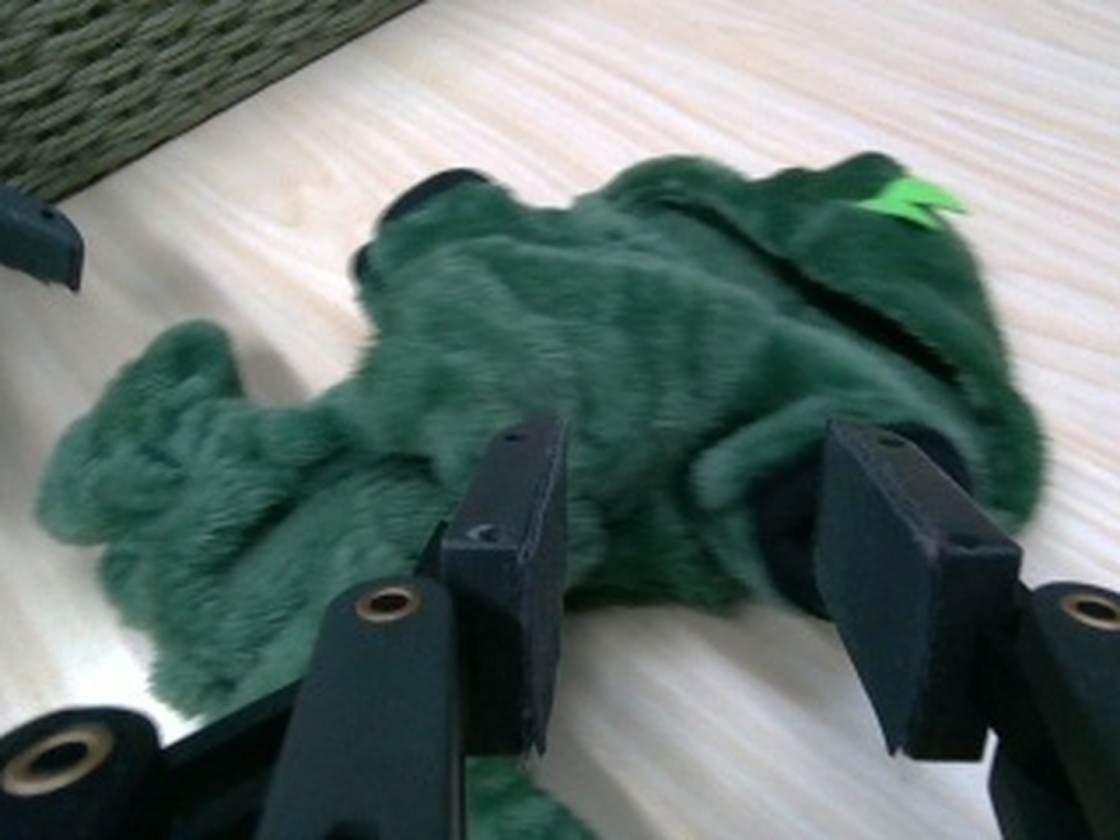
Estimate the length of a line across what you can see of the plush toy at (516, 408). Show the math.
Real size ≈ 23.9 cm
Opposite edges: (40, 497), (993, 320)
Size in the image = √((993 - 40)² + (497 - 320)²) = 969 px
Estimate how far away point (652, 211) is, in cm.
20.4
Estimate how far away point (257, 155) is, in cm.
29.5
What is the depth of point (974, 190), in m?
0.25
